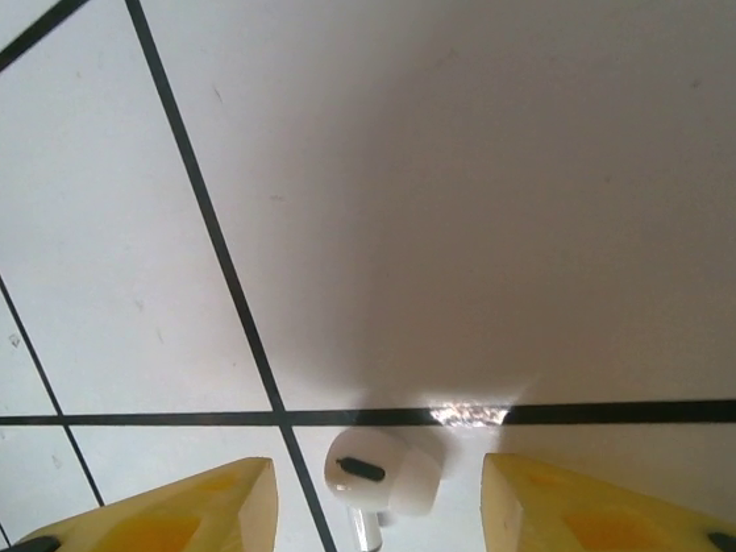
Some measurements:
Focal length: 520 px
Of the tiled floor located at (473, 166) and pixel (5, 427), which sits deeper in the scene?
The farther one is pixel (5, 427).

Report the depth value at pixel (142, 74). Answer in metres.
Pixel (142, 74) sits about 0.108 metres away.

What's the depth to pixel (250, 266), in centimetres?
The depth is 11.0 centimetres.

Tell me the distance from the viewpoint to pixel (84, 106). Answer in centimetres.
12.0 centimetres from the camera.

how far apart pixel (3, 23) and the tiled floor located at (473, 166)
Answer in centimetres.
Approximately 12.0 centimetres.

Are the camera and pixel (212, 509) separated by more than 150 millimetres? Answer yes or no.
no

